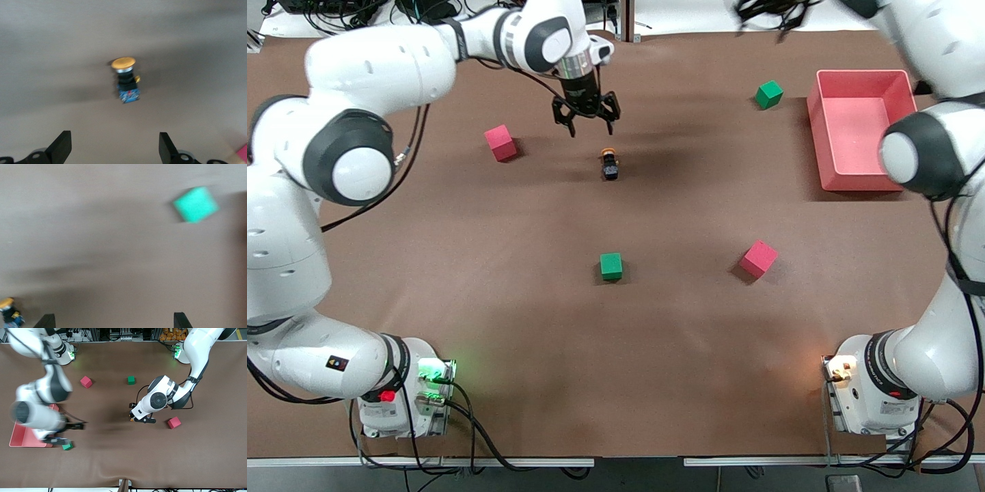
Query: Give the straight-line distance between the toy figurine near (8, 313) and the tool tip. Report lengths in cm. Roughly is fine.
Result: 41 cm
